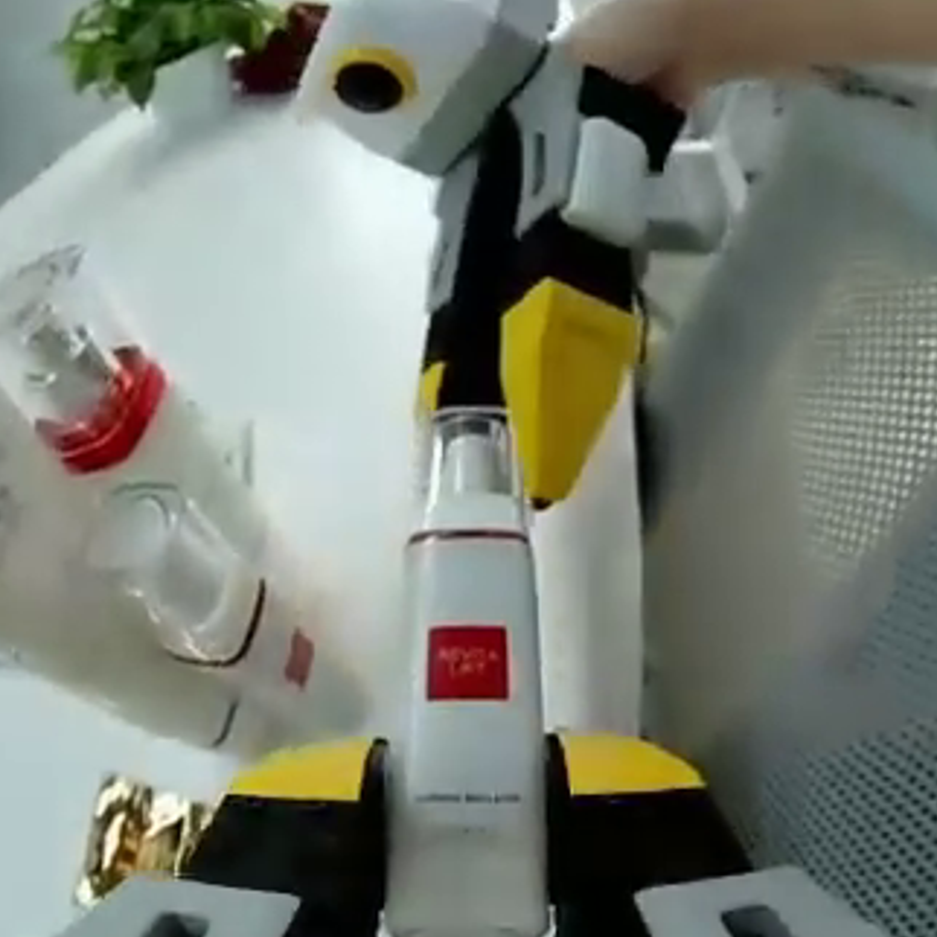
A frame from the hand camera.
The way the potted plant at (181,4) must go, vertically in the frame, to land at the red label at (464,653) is down.
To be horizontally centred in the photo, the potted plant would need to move right.
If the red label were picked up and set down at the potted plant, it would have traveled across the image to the left.
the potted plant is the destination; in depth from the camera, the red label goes farther
